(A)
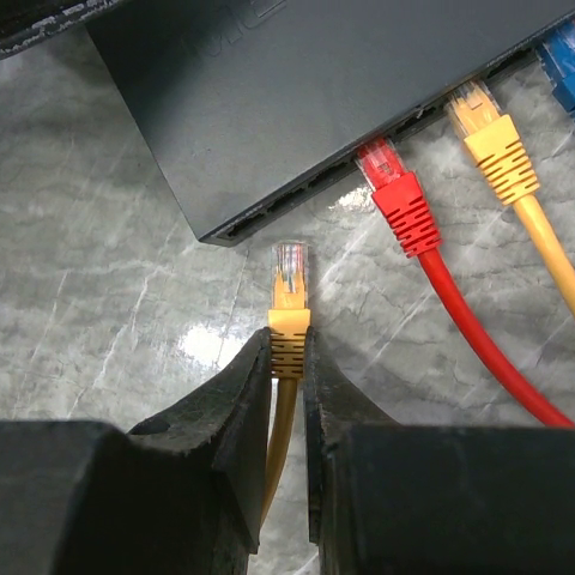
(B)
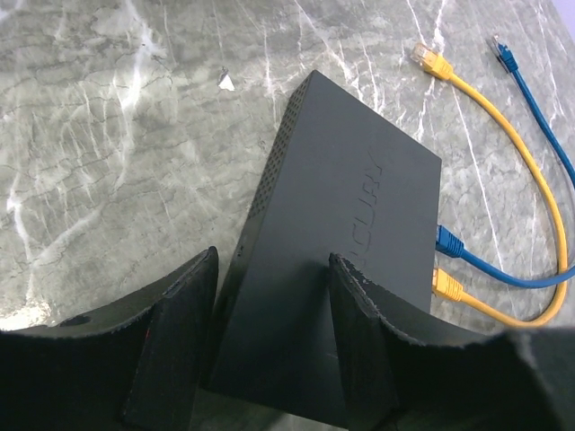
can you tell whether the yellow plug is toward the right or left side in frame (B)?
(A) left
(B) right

B

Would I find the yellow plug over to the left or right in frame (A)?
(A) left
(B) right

B

